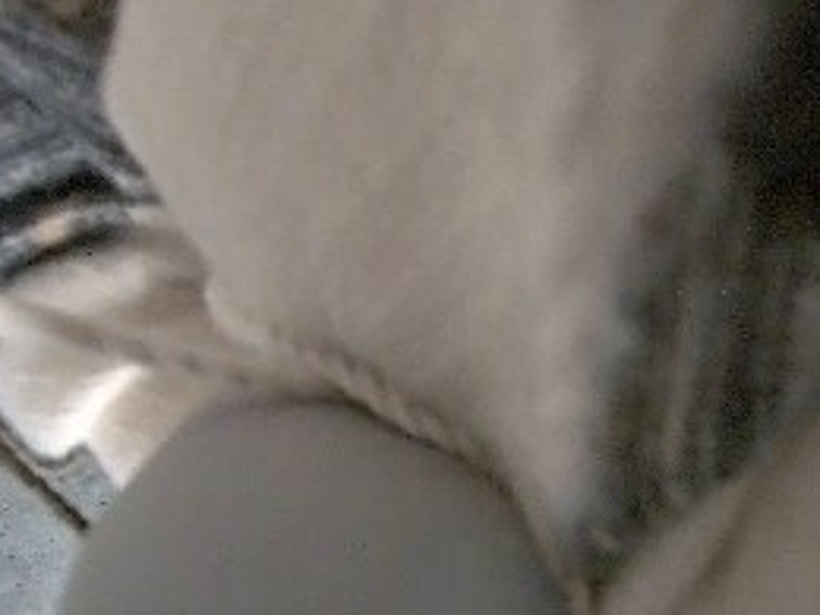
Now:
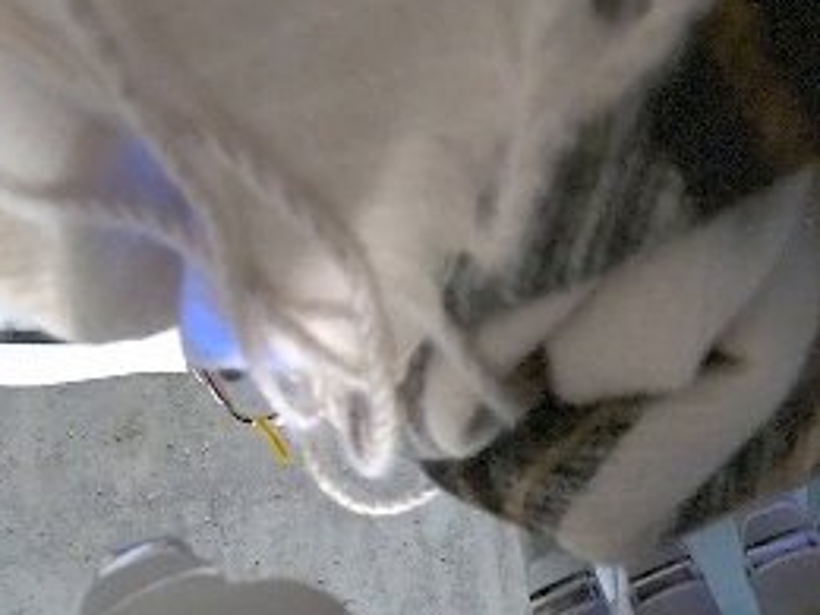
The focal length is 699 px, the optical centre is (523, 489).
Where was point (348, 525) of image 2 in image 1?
hidden
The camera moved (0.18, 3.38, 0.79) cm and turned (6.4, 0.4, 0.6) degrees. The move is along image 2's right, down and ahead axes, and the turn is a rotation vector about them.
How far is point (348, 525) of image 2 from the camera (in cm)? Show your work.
Match in image 1: hidden, so can't triangulate
Depth ≈ 84.2 cm
